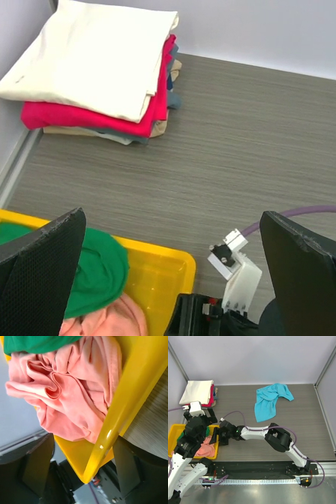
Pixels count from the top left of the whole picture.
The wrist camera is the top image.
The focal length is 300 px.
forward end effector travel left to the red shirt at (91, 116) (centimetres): 27.2
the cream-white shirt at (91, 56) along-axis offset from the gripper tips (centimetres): 36.7
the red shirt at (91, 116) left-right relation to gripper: left
